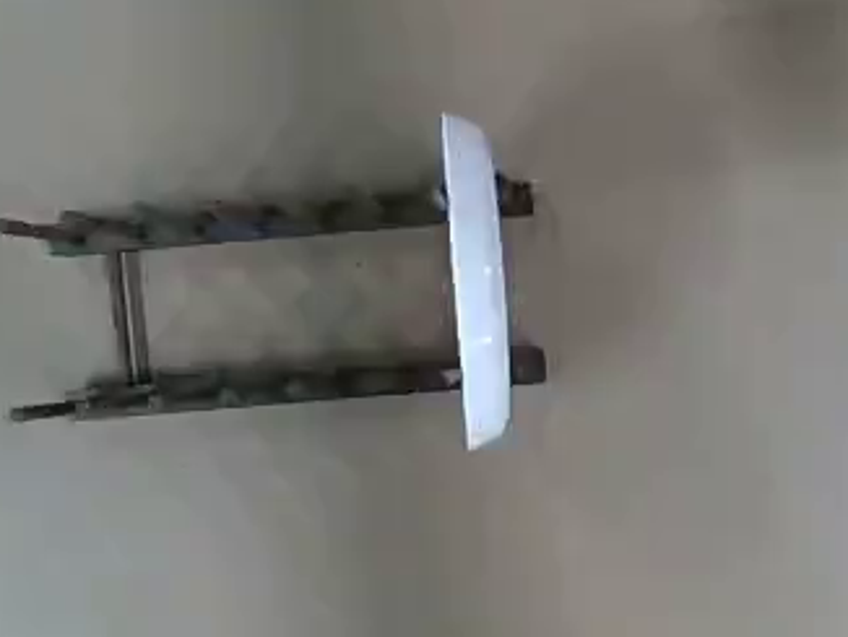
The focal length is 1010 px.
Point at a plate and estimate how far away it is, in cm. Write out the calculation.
Pixel: (477, 279)
Endpoints: (466, 121), (492, 440)
Span in the image = sqrt((492 - 466)^2 + (440 - 121)^2) = 320 px
True span: about 16.3 cm
Depth = focal length * true span / span in the image = 1010 * 16.3 / 320 = 51.4 cm
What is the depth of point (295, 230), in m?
0.639
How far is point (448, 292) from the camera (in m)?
0.653
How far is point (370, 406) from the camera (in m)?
0.657
